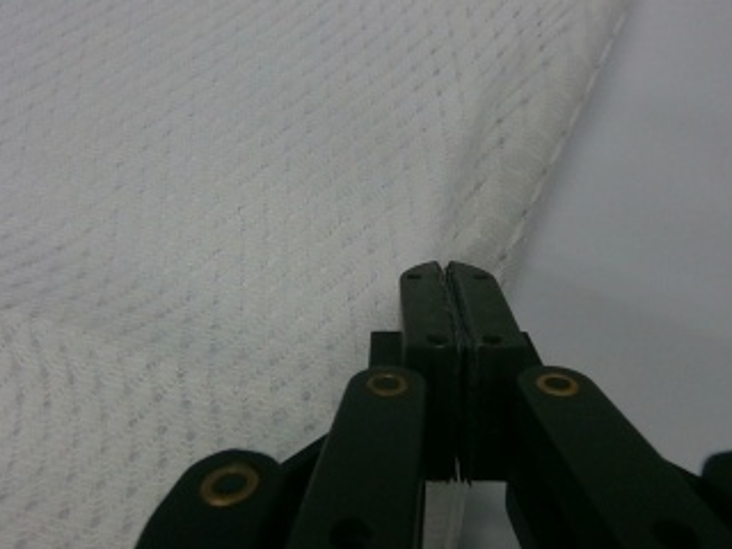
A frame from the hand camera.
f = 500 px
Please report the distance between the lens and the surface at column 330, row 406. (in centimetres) 9.4 centimetres
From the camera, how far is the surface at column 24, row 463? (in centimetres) 10.9 centimetres
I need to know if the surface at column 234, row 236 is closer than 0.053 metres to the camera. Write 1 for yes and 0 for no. 0
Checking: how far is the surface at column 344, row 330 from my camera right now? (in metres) 0.099 metres
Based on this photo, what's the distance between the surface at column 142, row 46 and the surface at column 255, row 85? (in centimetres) 3.7 centimetres
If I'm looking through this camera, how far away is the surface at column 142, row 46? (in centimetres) 15.0 centimetres
